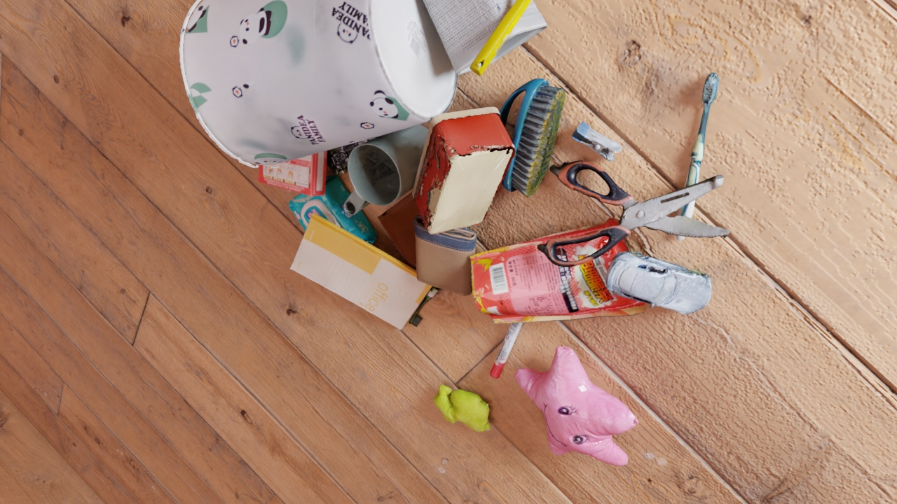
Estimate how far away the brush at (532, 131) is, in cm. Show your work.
Edges: (538, 79), (513, 191)
True size across the line of sight ≈ 13.6 cm
Size in the image = √((538 − 513)² + (191 − 79)²) = 115 px
Focal length ≈ 640 px
Distance = focal length × true size / size in the image = 640 × 13.6 / 115 = 75.7 cm
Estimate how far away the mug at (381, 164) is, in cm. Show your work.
Edges: (425, 126), (348, 215)
True size across the line of sight ≈ 15.7 cm
Size in the image = √((425 − 348)² + (215 − 126)²) = 118 px
Distance = focal length × true size / size in the image = 640 × 15.7 / 118 = 85.2 cm
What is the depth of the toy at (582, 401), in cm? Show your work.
Edges: (526, 368), (621, 466)
True size across the line of sight ≈ 18.7 cm
Size in the image = √((621 − 526)² + (466 − 368)²) = 136 px
Distance = focal length × true size / size in the image = 640 × 18.7 / 136 = 88.0 cm
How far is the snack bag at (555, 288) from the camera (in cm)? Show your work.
Edges: (472, 288), (627, 250)
True size across the line of sight ≈ 20.5 cm
Size in the image = √((627 − 472)² + (288 − 250)²) = 160 px
Distance = focal length × true size / size in the image = 640 × 20.5 / 160 = 82.0 cm
